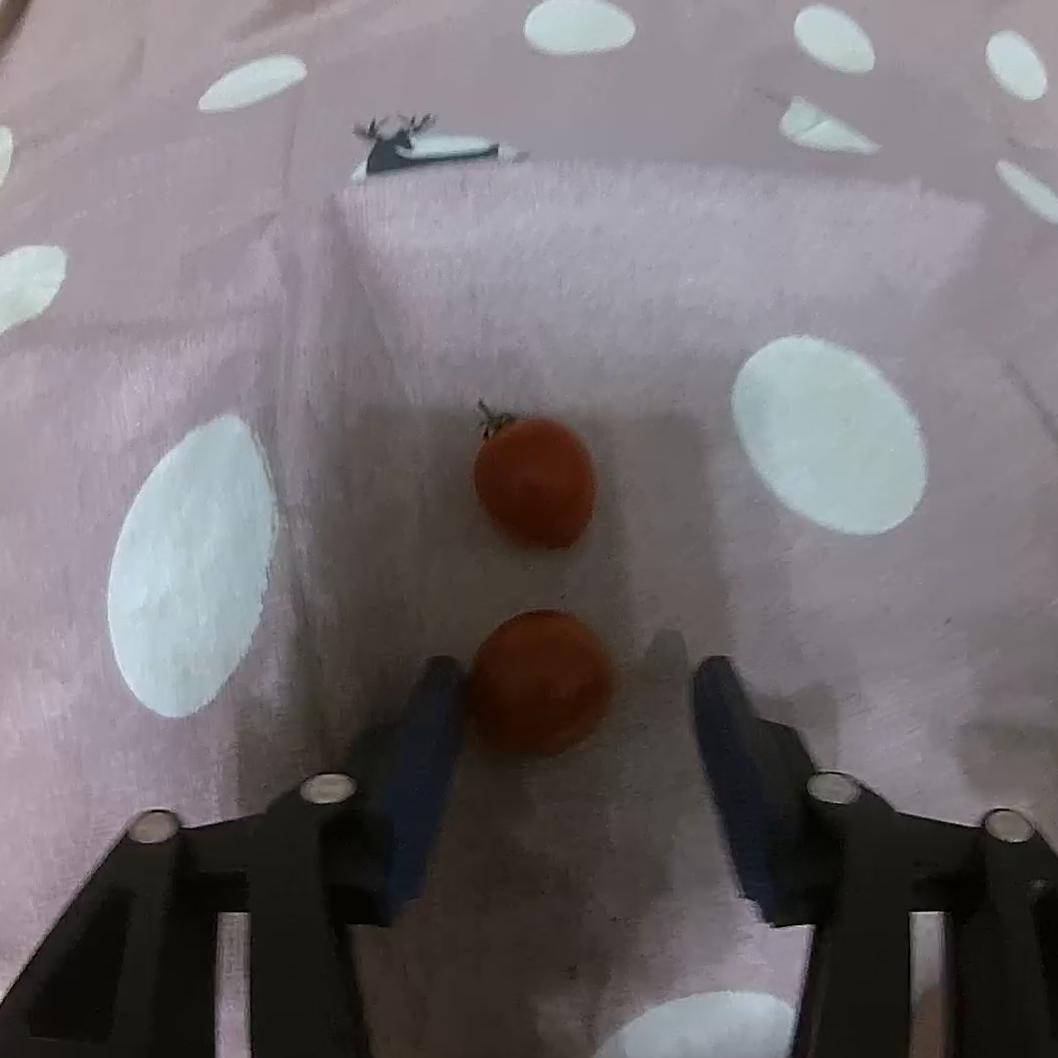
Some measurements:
Question: 4.7 cm of clearance, enough for the small red fruit at x=544, y=675?
Answer: yep

Question: Depth of the small red fruit at x=544, y=675 from the viewer? Tell me briefly.
Answer: Close to 11.5 cm.

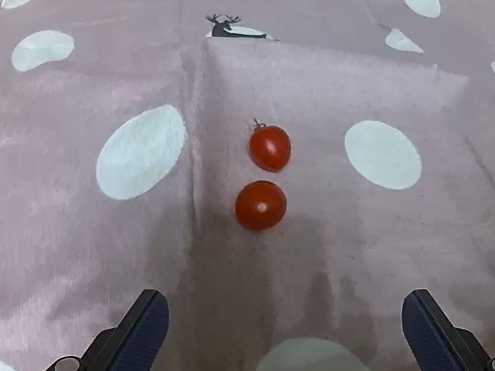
Question: Depth of the small red fruit at x=262, y=202 from the viewer? Tell me briefly.
Answer: Close to 20.1 cm.

